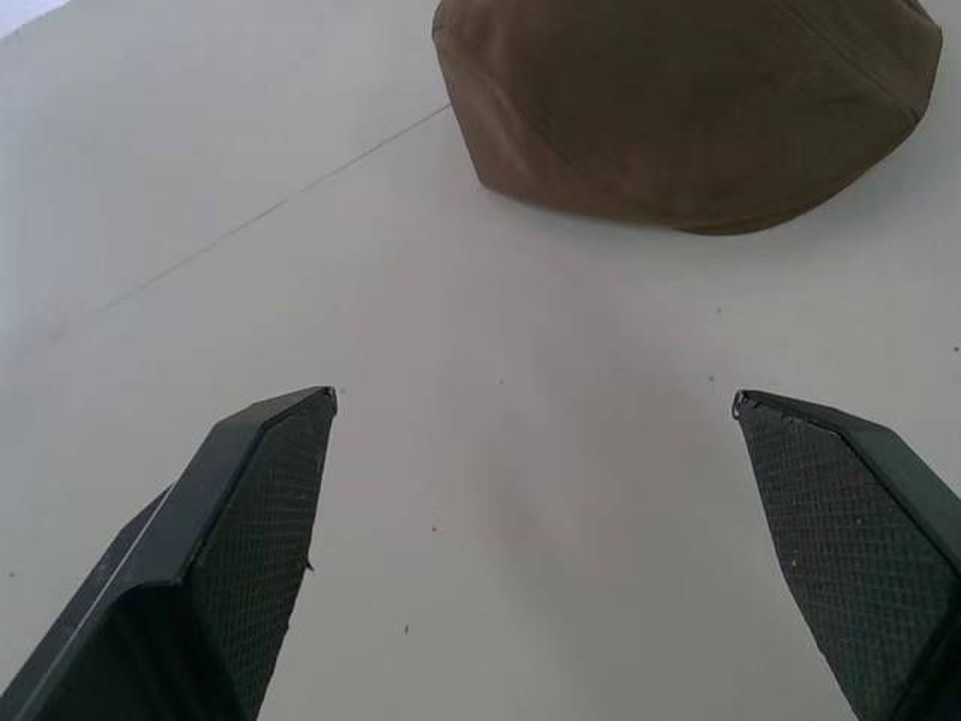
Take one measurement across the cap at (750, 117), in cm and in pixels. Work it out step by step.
Actual span ≈ 19.6 cm
Edge pixels: (457, 117), (922, 117)
Span in pixels = 922 − 457 = 465 px
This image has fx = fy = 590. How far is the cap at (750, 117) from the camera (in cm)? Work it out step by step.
Depth = focal length × actual span / span in pixels = 590 × 19.6 / 465 = 24.9 cm
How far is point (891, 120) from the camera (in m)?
0.229
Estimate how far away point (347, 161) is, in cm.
34.4
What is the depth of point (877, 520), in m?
0.068
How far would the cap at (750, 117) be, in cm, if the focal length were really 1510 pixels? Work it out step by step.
Depth = focal length × actual span / span in pixels = 1510 × 19.6 / 465 = 63.6 cm
